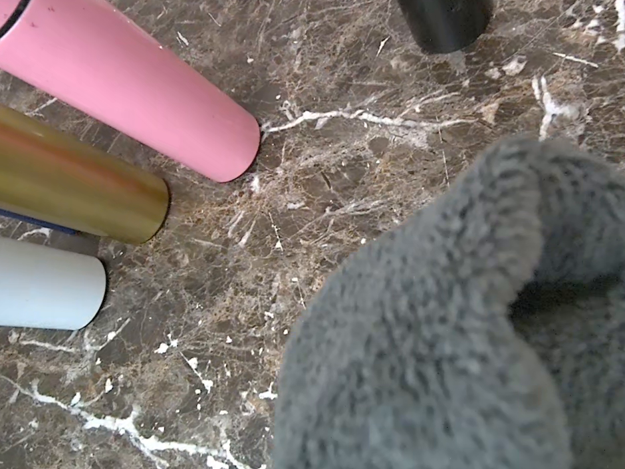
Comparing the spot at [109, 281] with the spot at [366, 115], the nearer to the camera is the spot at [366, 115].
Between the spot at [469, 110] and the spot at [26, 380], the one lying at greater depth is the spot at [26, 380].
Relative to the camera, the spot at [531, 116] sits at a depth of twenty-eight centimetres.
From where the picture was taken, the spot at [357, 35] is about thirty-seven centimetres away.
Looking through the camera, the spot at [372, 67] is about thirty-six centimetres away.
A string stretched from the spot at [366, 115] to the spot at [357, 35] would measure seven centimetres.
